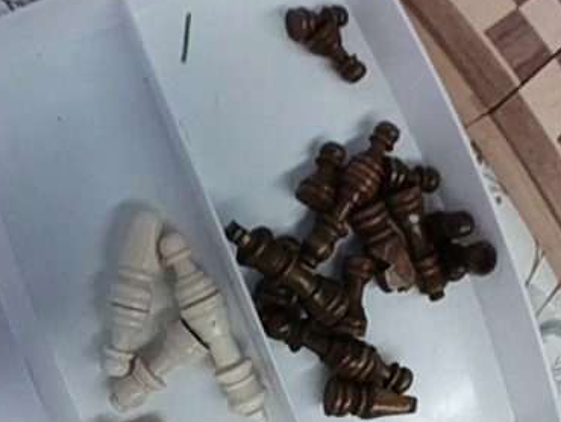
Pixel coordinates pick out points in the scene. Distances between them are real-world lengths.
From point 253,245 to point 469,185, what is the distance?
0.300 feet

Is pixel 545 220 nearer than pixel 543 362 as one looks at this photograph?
No

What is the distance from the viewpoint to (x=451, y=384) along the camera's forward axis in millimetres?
215

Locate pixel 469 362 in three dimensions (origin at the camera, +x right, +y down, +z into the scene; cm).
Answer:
(8.7, 6.7, 21.8)

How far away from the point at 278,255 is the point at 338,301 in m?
0.03

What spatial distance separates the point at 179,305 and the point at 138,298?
0.054 ft

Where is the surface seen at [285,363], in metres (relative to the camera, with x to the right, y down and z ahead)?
(0.003, 0.061, 0.203)

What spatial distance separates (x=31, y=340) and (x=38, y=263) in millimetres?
34

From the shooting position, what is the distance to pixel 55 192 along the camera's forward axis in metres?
0.20

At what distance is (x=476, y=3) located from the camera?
0.721ft

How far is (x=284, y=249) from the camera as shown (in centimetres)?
18.7

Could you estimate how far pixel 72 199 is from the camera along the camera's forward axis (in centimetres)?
19.6

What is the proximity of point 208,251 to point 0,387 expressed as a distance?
10.3 centimetres

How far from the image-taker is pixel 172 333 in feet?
0.61

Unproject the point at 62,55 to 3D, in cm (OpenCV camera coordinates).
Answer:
(-9.1, -6.7, 20.0)

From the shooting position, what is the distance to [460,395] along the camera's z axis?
0.706 ft

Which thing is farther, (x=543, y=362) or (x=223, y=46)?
(x=223, y=46)

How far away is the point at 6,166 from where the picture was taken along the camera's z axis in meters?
0.19

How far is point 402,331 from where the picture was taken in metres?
0.21

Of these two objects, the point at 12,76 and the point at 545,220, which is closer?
the point at 12,76

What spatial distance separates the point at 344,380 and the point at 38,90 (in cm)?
17.3
